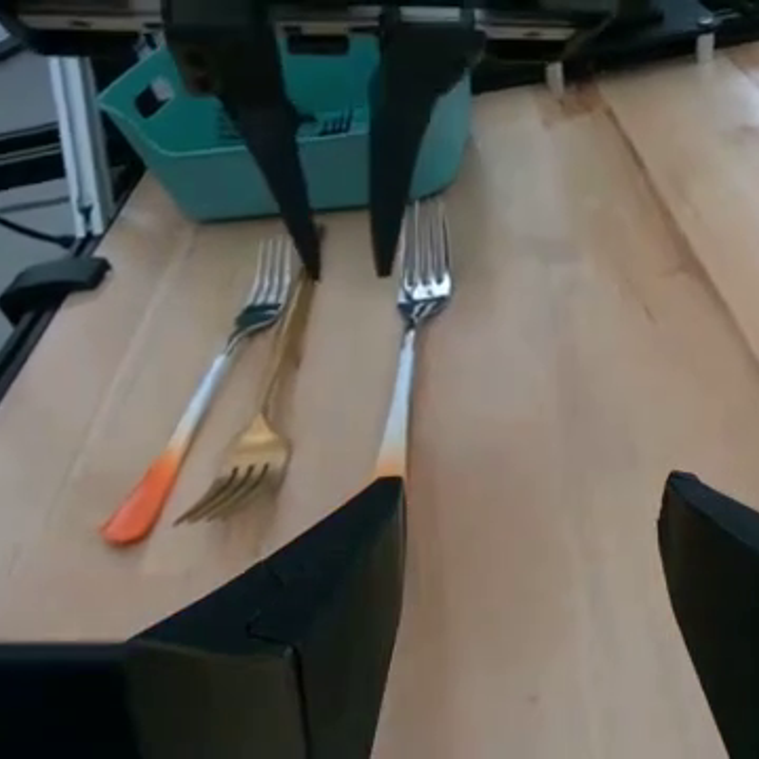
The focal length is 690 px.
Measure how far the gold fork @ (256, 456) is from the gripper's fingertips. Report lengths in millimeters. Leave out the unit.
183
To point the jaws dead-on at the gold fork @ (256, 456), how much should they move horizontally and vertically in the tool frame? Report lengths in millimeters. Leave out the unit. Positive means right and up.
[-96, -63]
